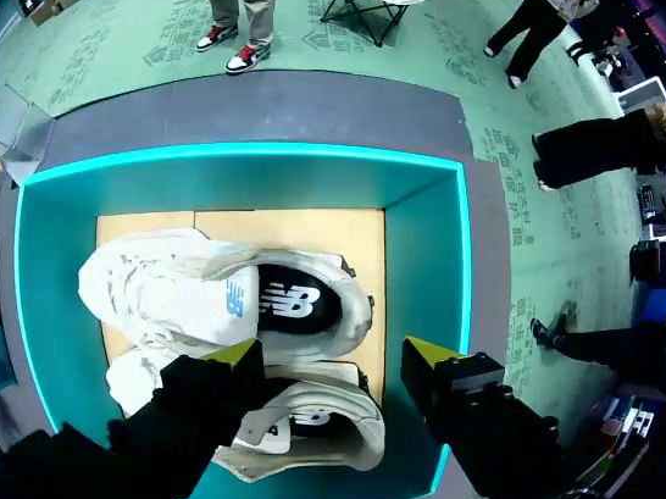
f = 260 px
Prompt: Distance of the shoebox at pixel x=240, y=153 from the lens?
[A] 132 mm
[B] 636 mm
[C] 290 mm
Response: A

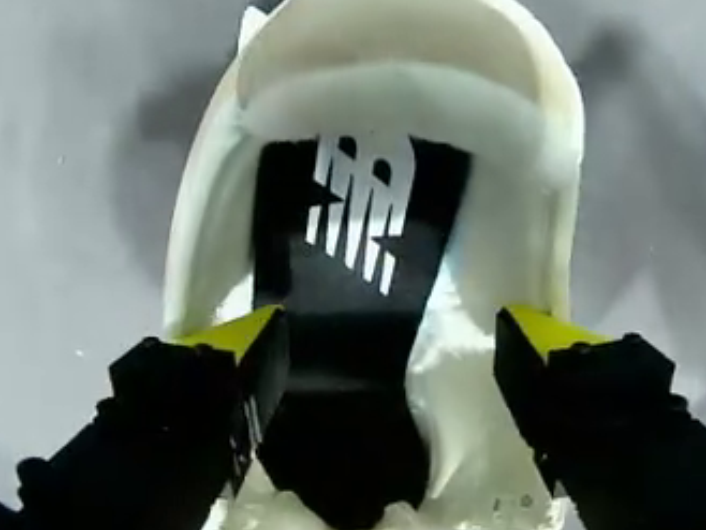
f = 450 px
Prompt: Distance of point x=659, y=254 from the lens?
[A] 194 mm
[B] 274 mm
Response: A

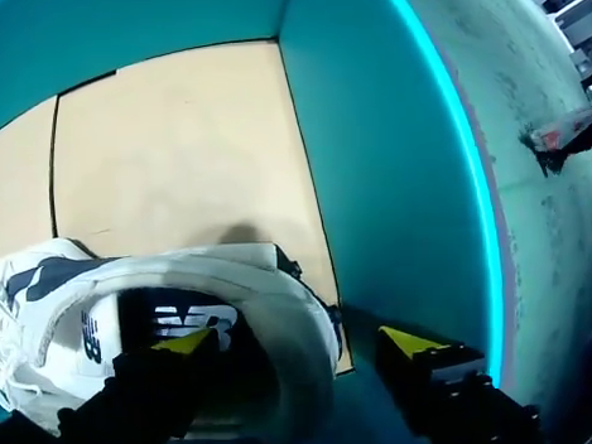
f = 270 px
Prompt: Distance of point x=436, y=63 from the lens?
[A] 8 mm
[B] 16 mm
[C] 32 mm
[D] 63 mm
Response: D

